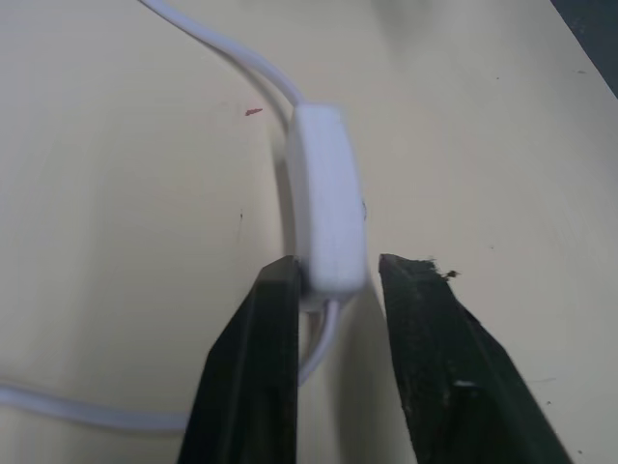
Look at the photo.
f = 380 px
From the lens, the surface at x=89, y=180 is about 119 millimeters away.
Comparing the switch @ x=328, y=193 with the surface at x=384, y=106, the object at greater depth is the surface at x=384, y=106.
Between the surface at x=426, y=17 and the switch @ x=328, y=193, the distance is 132 millimeters.
